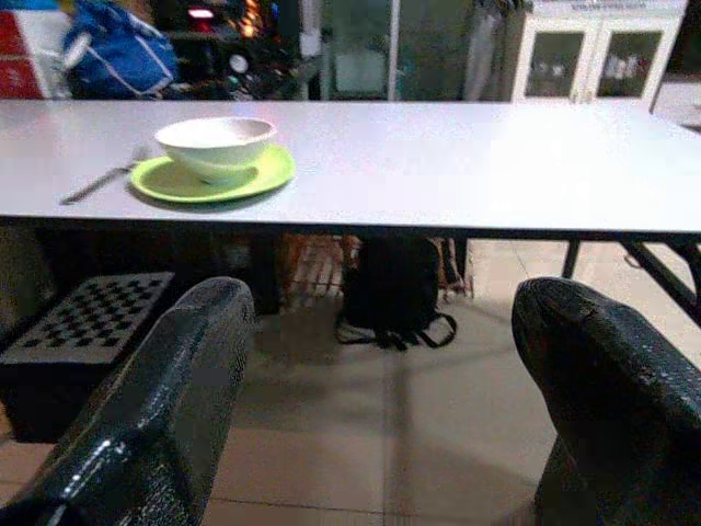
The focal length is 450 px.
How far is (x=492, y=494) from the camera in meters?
0.882

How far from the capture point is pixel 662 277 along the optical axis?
732mm

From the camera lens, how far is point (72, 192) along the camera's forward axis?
1.747ft

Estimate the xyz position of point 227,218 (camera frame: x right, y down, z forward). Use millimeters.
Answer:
(-131, -42, 472)

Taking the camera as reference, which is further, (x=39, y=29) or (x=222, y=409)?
(x=39, y=29)

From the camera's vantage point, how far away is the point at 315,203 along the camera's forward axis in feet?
1.640

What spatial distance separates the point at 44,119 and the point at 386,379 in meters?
0.953

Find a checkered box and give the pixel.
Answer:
[82, 324]

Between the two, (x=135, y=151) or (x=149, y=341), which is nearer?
(x=149, y=341)

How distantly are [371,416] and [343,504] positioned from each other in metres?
0.213

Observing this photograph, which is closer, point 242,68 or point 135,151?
point 135,151

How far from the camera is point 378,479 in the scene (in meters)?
0.915

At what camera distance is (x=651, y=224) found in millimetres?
449

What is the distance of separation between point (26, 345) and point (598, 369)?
3.937ft

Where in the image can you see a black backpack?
[394,292]

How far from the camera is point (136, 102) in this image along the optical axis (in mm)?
1041

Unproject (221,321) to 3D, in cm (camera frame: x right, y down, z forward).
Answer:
(-2.3, 1.1, 7.9)

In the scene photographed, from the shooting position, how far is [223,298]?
3.31 inches

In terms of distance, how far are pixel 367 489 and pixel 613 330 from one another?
94.6cm
